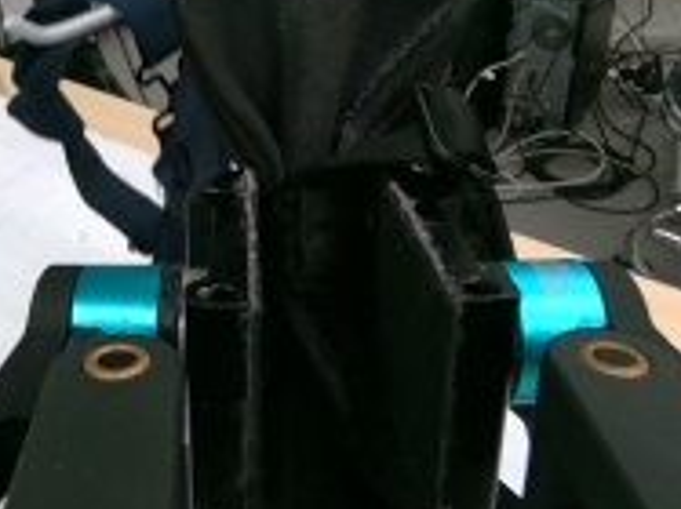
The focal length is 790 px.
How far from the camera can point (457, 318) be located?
0.263 ft

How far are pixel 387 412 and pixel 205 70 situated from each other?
52 millimetres

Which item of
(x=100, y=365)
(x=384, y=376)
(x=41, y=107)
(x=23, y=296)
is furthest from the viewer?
(x=23, y=296)

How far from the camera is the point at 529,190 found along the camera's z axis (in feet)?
5.567

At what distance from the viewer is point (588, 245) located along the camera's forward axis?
5.213 feet

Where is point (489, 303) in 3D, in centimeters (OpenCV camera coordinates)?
(1.4, 0.5, 8.0)

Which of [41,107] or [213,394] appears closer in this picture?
[213,394]

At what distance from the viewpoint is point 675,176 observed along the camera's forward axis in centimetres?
157.4

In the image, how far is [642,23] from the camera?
91.24 inches

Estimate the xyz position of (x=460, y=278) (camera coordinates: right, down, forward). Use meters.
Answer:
(0.012, 0.002, 0.083)

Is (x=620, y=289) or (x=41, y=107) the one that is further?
(x=41, y=107)

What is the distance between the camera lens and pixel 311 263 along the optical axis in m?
0.108

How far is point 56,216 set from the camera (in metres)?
0.481

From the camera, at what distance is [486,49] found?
1706 mm

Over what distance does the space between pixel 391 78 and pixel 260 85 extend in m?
0.018

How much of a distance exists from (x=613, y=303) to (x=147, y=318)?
1.92 inches

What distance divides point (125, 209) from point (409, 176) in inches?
6.60
